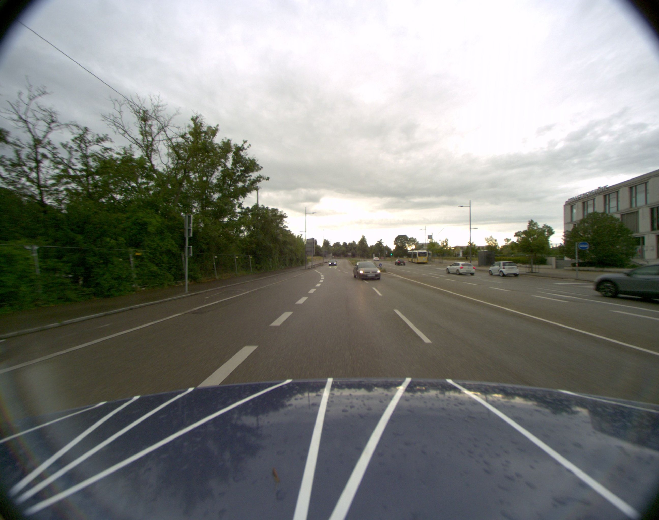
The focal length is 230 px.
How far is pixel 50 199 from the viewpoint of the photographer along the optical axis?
10000mm

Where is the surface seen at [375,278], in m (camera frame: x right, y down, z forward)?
(3.81, 1.33, 19.84)

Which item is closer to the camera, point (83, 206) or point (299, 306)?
point (299, 306)

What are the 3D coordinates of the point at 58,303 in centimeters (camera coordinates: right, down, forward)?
(-977, 146, 830)

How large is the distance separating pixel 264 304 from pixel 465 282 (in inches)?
565

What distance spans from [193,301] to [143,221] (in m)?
5.90

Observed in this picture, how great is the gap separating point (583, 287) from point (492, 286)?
6842 millimetres

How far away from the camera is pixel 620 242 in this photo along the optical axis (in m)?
24.9

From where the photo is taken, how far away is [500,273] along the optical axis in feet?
79.9

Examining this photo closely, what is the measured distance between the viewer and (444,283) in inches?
602

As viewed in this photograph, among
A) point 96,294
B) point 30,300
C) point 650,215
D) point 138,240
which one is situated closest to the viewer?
point 30,300

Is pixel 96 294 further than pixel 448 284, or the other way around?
pixel 448 284

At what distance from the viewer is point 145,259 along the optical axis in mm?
11782

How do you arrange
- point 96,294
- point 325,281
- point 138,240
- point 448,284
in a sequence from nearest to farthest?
point 96,294 < point 138,240 < point 448,284 < point 325,281

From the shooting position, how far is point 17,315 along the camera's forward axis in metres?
6.96

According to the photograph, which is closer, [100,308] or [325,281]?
[100,308]

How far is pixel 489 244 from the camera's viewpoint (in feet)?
165

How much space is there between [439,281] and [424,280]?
1110 millimetres

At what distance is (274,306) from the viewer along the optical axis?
28.9ft

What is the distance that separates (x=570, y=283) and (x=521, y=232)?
32.9 feet

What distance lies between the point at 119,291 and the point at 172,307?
356cm

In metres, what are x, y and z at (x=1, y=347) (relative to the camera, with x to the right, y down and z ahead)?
(-6.65, 1.72, 4.67)

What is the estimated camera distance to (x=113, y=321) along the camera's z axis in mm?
6657
